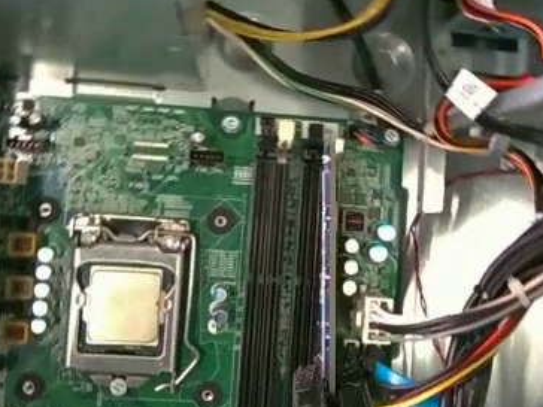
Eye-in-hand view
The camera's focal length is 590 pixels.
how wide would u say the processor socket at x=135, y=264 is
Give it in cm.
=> About 4.9 centimetres.
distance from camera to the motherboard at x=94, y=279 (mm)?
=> About 247 millimetres.
